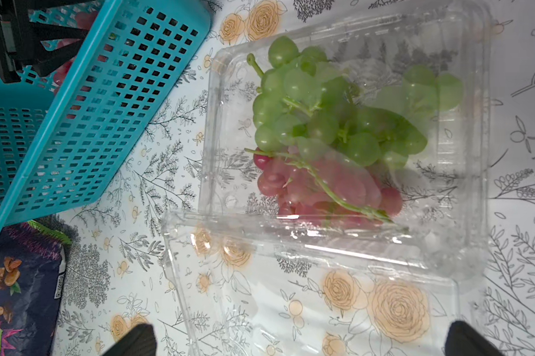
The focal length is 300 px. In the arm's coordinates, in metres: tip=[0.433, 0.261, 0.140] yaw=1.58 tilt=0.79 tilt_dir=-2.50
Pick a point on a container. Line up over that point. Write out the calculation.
Container: pixel (474, 86)
Going straight down, the gripper lands at: (392, 275)
Error right in the image ≈ 0.055 m
Error up in the image ≈ 0.113 m
Image right, in the arm's axes = (cos(yaw), sin(yaw)) = (cos(1.58), sin(1.58)) = (-0.009, 1.000)
Image up, in the arm's axes = (-sin(yaw), cos(yaw)) = (-1.000, -0.009)
Move = error right × image right + error up × image up = 0.055 × (-0.009, 1.000) + 0.113 × (-1.000, -0.009) = (-0.113, 0.054) m
Goal = tip + move = (0.433, 0.261) + (-0.113, 0.054) = (0.320, 0.315) m
Distance to move = √((-0.113)² + 0.054²) = 0.125 m
Lined up before the move (within 0.02 m)? 0.125 ≥ 0.02, so no
